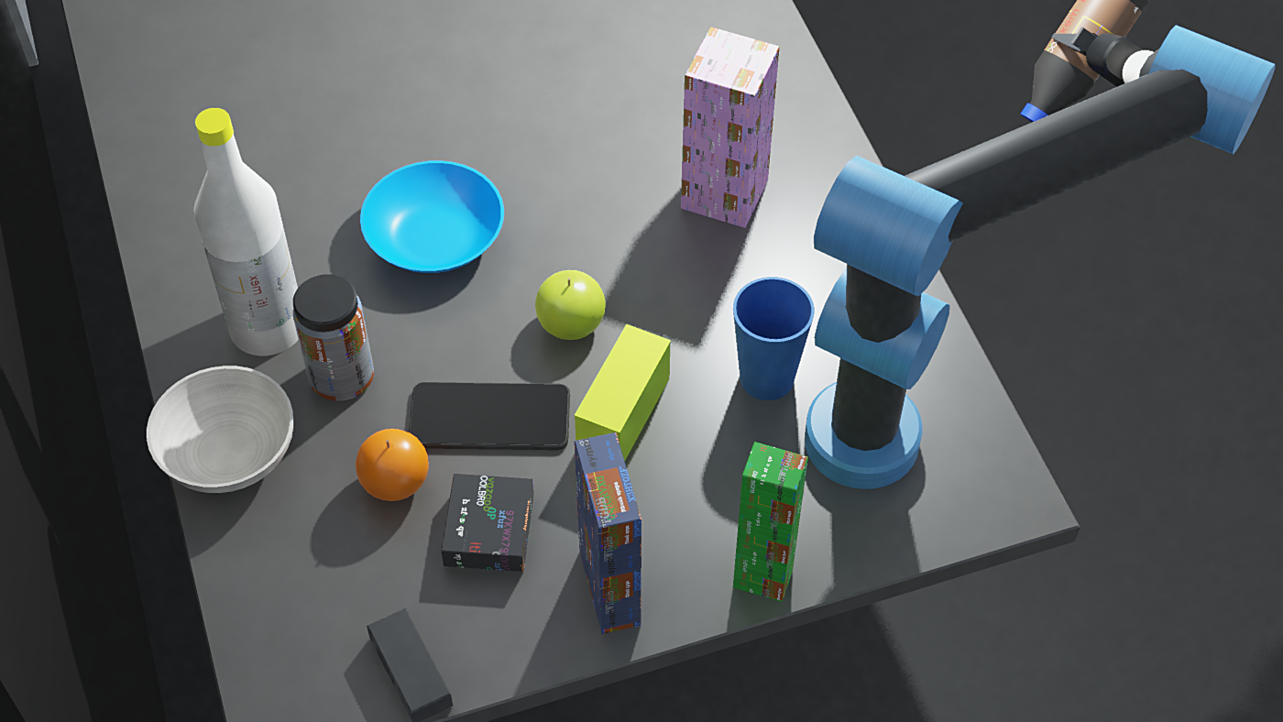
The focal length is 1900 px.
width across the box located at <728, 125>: 0.10 meters.
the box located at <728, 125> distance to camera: 1.87 meters.
